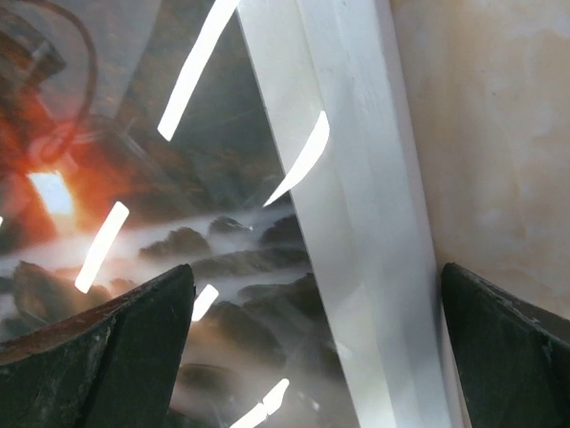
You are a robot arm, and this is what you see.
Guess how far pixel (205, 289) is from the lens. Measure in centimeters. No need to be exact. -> It's about 19 cm away.
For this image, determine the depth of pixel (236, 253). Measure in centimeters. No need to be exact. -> I'd estimate 18 cm.
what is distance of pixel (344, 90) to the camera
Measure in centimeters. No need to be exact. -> It's roughly 13 cm from the lens.
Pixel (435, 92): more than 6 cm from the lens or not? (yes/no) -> Yes.
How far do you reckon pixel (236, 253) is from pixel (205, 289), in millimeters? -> 27 mm
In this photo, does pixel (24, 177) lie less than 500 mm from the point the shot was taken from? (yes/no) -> Yes.
